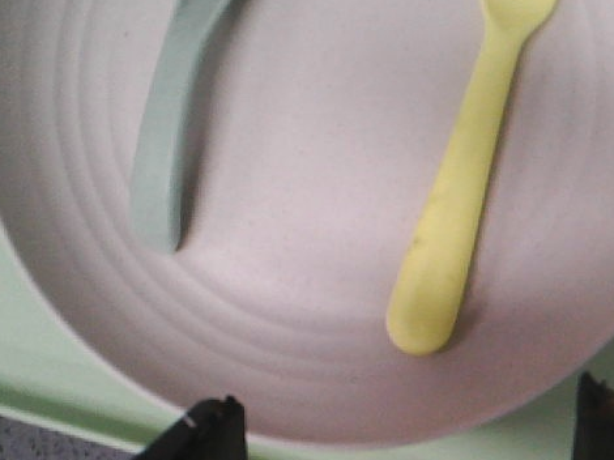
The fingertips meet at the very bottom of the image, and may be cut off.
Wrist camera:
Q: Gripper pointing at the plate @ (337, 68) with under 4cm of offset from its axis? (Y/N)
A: N
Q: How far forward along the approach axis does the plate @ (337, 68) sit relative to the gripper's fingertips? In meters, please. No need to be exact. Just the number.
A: 0.13
